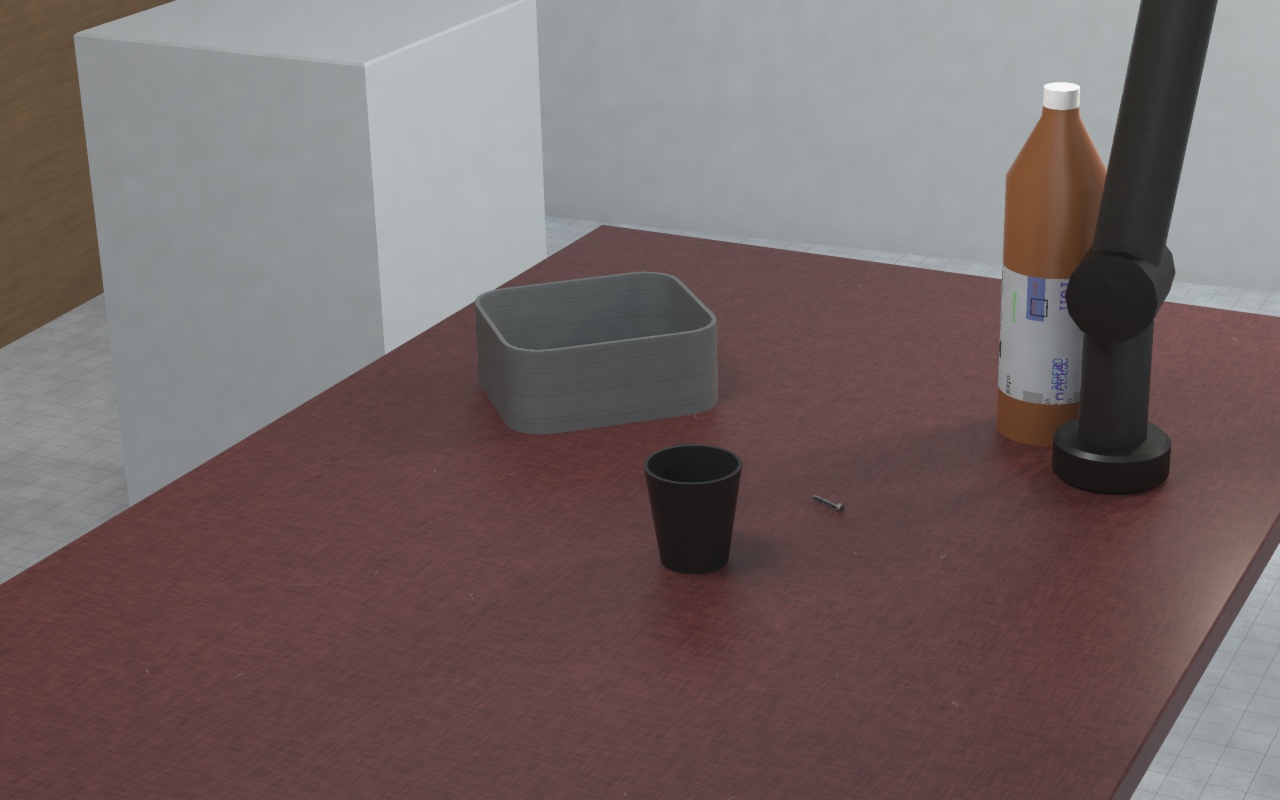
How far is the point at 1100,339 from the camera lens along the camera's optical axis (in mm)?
1872

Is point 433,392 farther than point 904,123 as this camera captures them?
No

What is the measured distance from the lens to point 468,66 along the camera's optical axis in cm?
324.4

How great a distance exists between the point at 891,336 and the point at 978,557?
1.634 feet

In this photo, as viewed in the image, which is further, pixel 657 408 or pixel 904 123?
pixel 904 123

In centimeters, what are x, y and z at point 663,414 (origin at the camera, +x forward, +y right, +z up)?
(209.0, 2.1, -1.3)

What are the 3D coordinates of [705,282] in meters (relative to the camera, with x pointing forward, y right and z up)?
(2.436, 0.069, 0.125)

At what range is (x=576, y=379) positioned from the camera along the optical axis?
6.733ft

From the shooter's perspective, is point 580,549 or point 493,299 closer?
point 580,549

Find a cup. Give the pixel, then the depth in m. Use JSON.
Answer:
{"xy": [693, 505], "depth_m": 1.764}

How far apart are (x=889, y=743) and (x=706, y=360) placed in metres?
0.609

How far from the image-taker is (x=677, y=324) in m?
2.216

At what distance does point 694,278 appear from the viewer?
8.035 feet

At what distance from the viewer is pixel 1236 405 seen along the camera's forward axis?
82.16 inches

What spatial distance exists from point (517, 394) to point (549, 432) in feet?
0.147

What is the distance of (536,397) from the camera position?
2051mm

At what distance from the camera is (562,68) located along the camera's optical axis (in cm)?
517.6

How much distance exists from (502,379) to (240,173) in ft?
3.972
